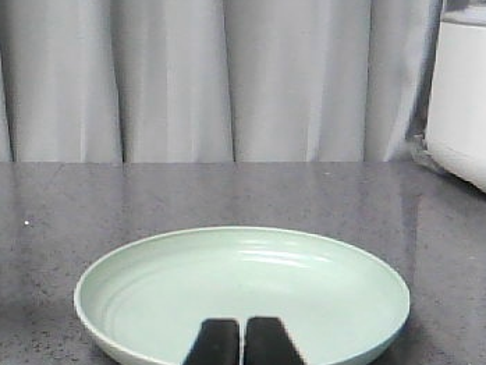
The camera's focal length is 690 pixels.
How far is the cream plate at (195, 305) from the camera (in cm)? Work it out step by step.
Real span ≈ 18.6 cm
Opposite edges: (75, 305), (408, 305)
Apparent span = 408 - 75 = 333 px
Depth = focal length × real span / apparent span = 690 × 18.6 / 333 = 38.5 cm
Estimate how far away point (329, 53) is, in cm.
75.2
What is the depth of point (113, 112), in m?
0.764
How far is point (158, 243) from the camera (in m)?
0.477
